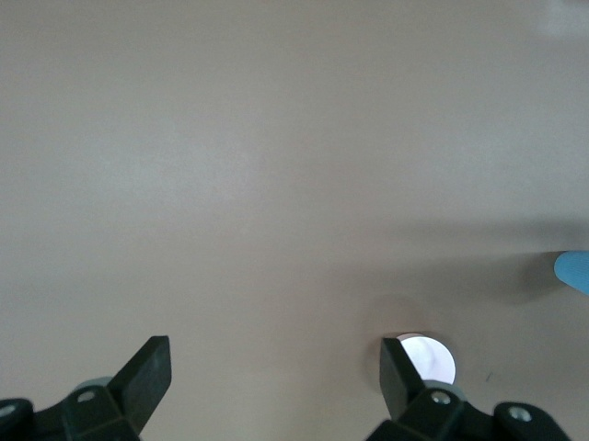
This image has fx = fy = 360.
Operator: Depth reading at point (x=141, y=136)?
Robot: Around 0.59 meters.
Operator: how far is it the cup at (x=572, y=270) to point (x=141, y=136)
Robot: Around 0.72 meters.
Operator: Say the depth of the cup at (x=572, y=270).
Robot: Around 0.55 meters.
